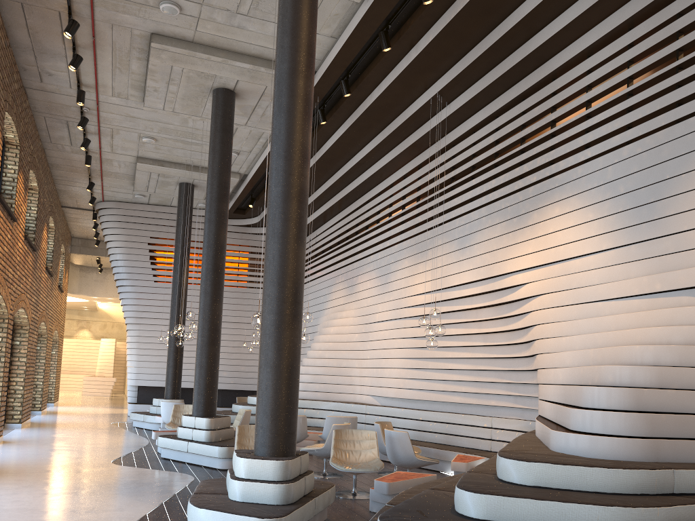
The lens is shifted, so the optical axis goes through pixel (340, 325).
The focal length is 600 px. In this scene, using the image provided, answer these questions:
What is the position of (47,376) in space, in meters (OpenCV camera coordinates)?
(-8.63, 1.50, 17.61)

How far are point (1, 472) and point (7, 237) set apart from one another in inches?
163

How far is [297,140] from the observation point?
5392 mm

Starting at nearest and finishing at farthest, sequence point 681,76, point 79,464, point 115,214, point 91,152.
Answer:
point 681,76
point 79,464
point 91,152
point 115,214

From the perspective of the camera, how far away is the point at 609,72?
6547mm

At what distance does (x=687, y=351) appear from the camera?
4.80 m

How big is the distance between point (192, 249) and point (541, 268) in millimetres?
12434

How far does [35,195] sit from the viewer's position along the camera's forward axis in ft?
42.7

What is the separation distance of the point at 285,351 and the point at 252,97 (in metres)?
6.32

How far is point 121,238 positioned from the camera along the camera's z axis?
56.5 ft

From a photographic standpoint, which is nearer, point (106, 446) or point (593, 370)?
point (593, 370)

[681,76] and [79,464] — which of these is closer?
[681,76]

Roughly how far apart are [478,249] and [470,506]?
537 cm

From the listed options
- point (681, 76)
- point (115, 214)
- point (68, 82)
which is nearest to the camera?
point (681, 76)

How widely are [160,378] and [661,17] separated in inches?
590

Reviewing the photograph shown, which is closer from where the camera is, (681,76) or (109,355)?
(681,76)

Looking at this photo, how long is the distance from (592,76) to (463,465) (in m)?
4.93

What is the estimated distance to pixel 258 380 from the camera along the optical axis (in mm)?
5310

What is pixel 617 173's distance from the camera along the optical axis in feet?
20.5

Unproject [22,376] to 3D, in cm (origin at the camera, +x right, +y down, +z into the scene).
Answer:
(-693, 111, 1305)

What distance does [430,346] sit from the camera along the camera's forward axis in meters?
8.37

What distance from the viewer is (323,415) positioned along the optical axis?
12209 mm

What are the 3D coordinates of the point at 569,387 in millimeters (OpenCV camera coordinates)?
(2046, 554, 5358)
